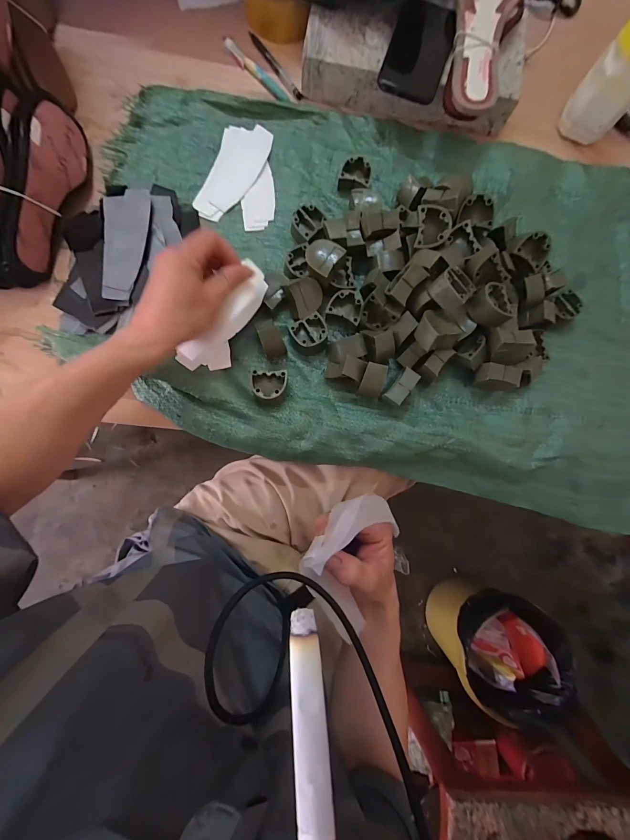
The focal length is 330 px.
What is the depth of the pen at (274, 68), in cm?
47.8
